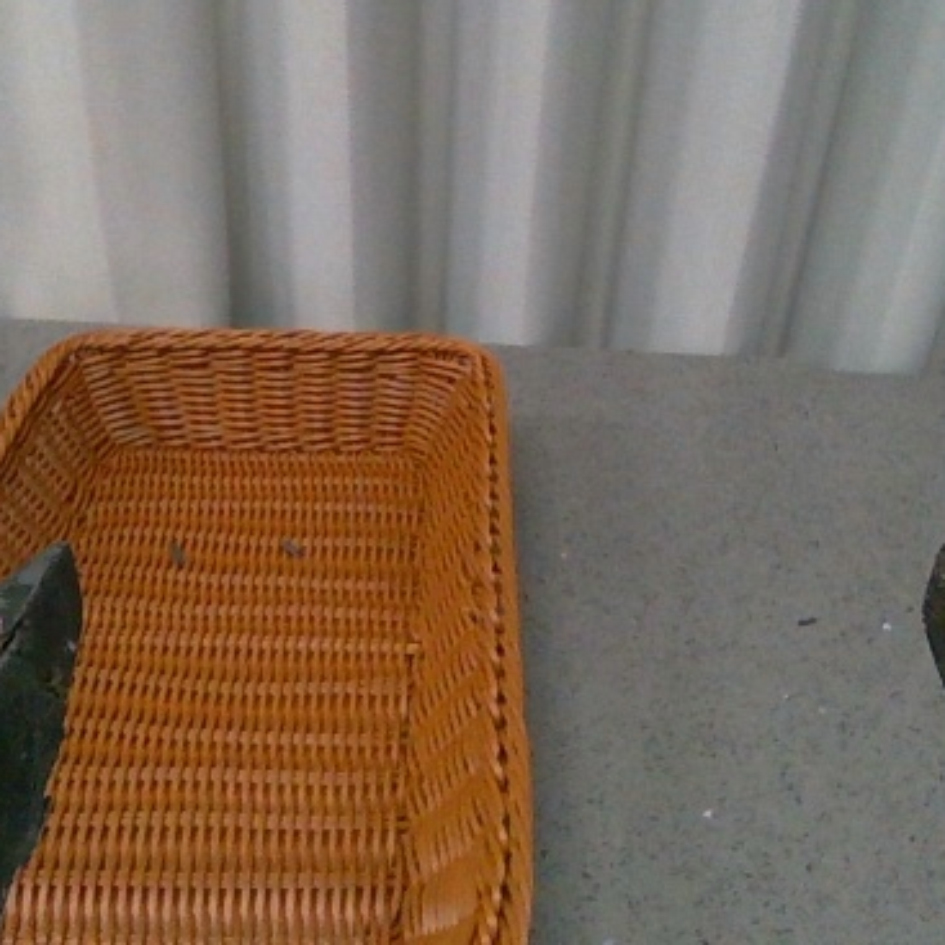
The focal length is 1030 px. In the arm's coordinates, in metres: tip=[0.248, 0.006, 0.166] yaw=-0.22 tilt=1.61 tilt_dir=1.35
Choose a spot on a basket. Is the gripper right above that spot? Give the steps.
Basket: at (271, 742)
Where the gripper would land: below the image
Offset right in the image ≈ -0.063 m
Offset up in the image ≈ 0.202 m
Image right, in the arm's axes = (cos(yaw), sin(yaw)) = (cos(-0.22), sin(-0.22)) = (0.976, -0.218)
Image up, in the arm's axes = (-sin(yaw), cos(yaw)) = (0.218, 0.976)
Move = offset right * image right + offset up * image up = -0.063 * (0.976, -0.218) + 0.202 * (0.218, 0.976) = (-0.017, 0.211) m
Goal = tip + move = (0.248, 0.006) + (-0.017, 0.211) = (0.231, 0.217) m
Distance to move = sqrt((-0.017)^2 + 0.211^2) = 0.212 m
Lined up (within 0.02 m)? 0.212 >= 0.02, so no
